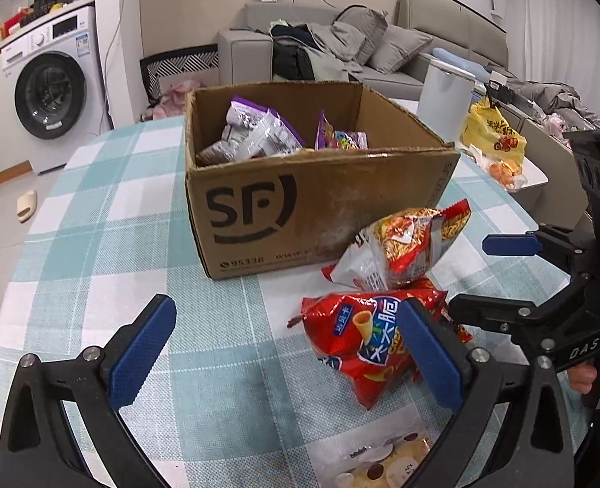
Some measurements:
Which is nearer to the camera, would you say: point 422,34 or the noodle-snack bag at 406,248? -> The noodle-snack bag at 406,248
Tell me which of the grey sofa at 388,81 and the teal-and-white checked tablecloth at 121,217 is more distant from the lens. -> The grey sofa
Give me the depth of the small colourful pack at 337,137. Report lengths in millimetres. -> Approximately 289 mm
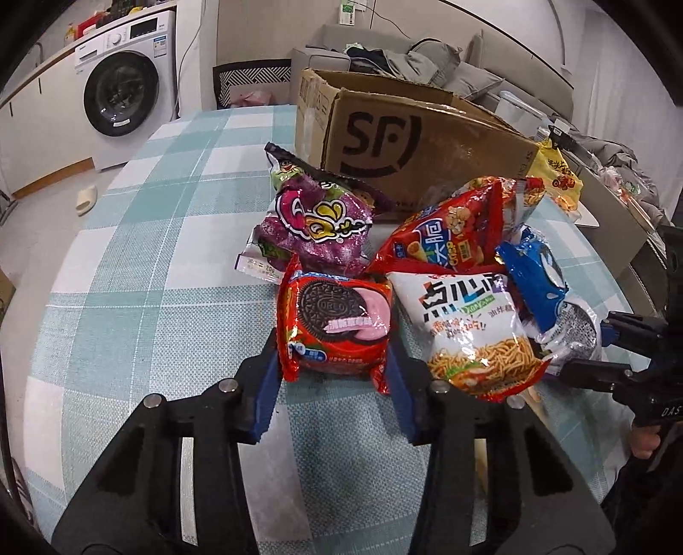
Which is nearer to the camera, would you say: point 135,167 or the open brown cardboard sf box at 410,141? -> The open brown cardboard sf box at 410,141
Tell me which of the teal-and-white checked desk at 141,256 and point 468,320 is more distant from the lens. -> The teal-and-white checked desk at 141,256
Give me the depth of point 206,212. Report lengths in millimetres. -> Approximately 243 mm
